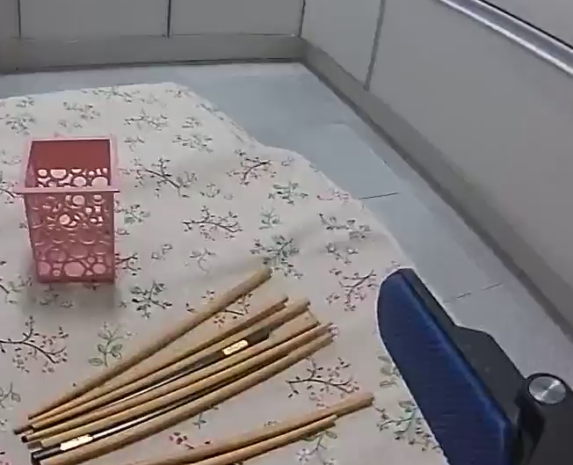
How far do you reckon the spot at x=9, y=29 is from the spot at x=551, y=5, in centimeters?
I'd say 126.1 centimeters.
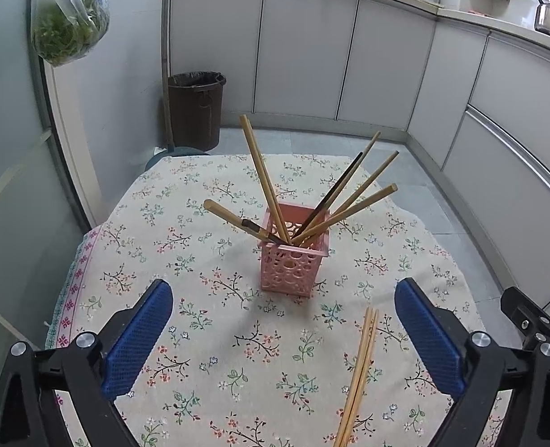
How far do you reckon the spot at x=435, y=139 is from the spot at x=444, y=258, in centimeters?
I'd say 88.6 centimeters.
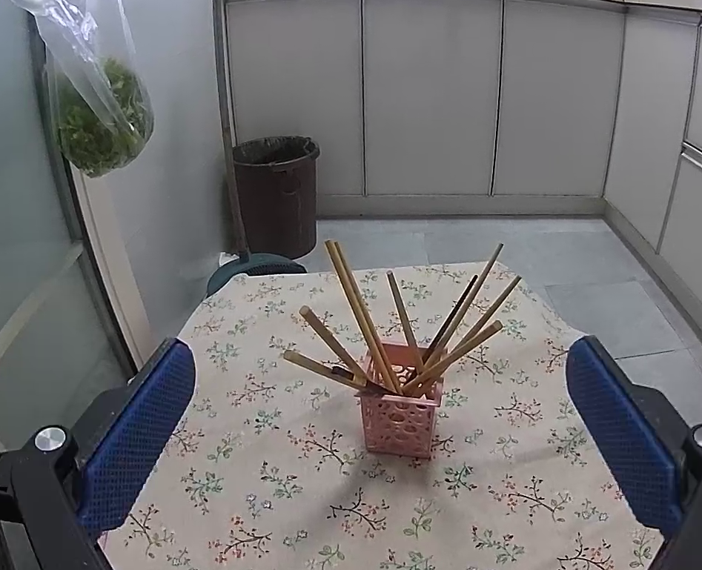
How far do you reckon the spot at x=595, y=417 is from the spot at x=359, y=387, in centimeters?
I'd say 29.4 centimeters.
